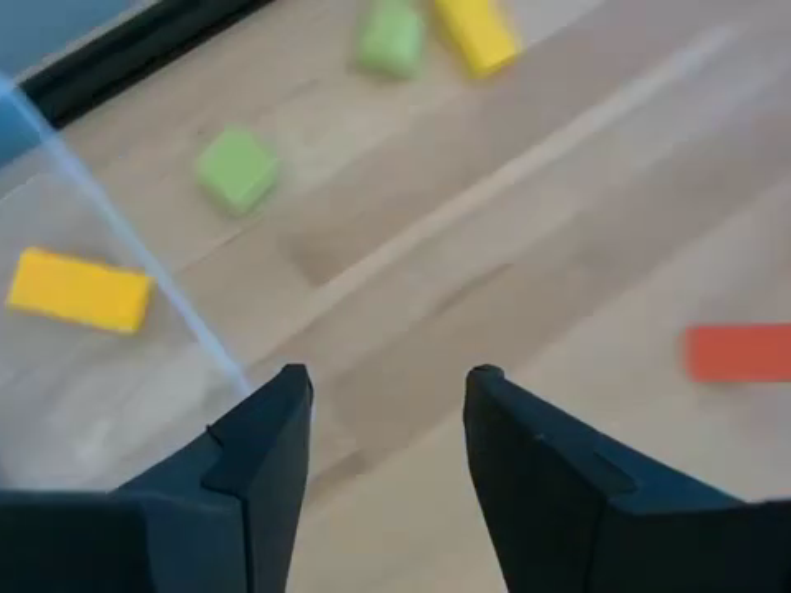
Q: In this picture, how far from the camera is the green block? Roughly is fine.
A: 25 cm
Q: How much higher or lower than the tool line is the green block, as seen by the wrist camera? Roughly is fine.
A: Up 3 cm
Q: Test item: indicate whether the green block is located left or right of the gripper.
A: Left
